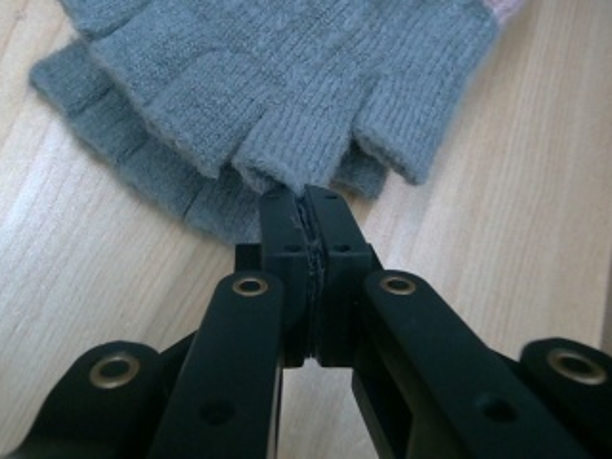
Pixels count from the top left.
How far does the camera sit from the point at <197, 108>?
a: 4.1 inches
b: 2.2 inches
a
Identify whichever of the point at <578, 360> and the top glove at <276, 79> lies farther from the camera.
a: the top glove at <276, 79>
b: the point at <578, 360>
a
Measure how much further back the point at <232, 142> is relative to the point at <400, 364>.
a: 0.9 inches
b: 1.6 inches
b
For this image, determine the depth of the point at <285, 29>.
a: 0.7 inches
b: 5.3 inches
c: 2.7 inches
d: 1.4 inches
b
Tell me the distance between the camera and the point at <532, 56>.
a: 2.9 inches
b: 7.4 inches
c: 4.6 inches
b
How far from the camera would you say the point at <144, 329> is?
a: 4.6 inches
b: 9.5 inches
a
